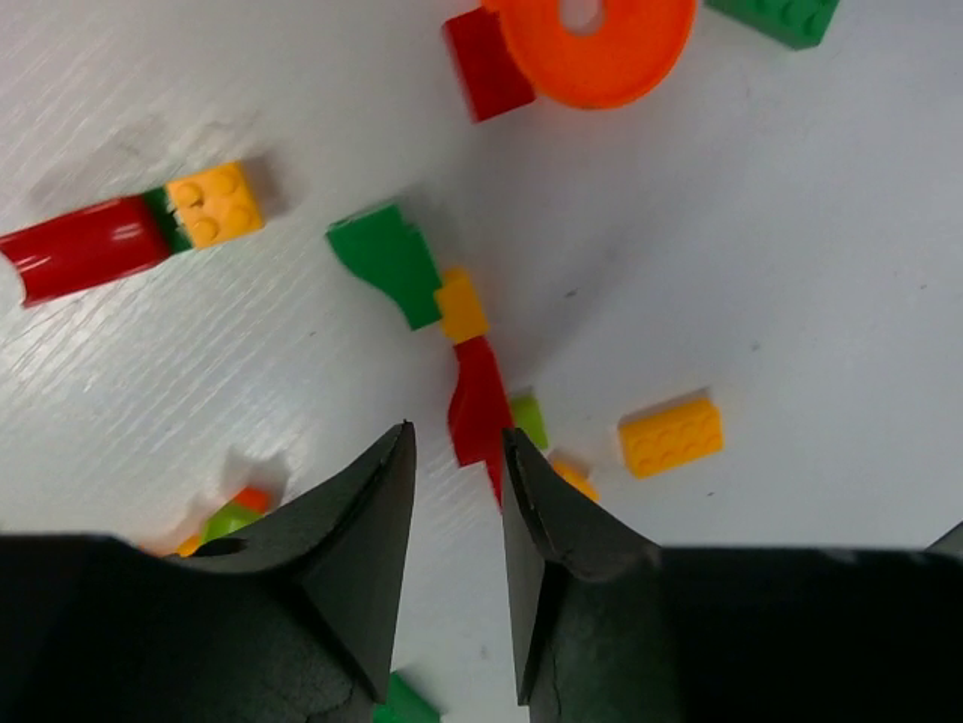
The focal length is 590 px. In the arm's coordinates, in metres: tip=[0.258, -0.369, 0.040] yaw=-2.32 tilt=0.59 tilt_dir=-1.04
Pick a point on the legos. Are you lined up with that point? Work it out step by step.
Legos: pixel (670, 434)
Going straight down, the gripper lands at: (441, 392)
Offset right in the picture ≈ 0.072 m
Offset up in the picture ≈ -0.016 m
Picture right, in the arm's axes = (cos(yaw), sin(yaw)) = (cos(-2.32), sin(-2.32)) = (-0.681, -0.732)
Picture up, in the arm's axes = (-sin(yaw), cos(yaw)) = (0.732, -0.681)
Move = offset right × picture right + offset up × picture up = 0.072 × (-0.681, -0.732) + (-0.016) × (0.732, -0.681) = (-0.061, -0.042) m
Goal = tip + move = (0.258, -0.369) + (-0.061, -0.042) = (0.197, -0.411) m
Length of the move = √((-0.061)² + (-0.042)²) = 0.074 m
Lined up (within 0.02 m)? 0.074 ≥ 0.02, so no
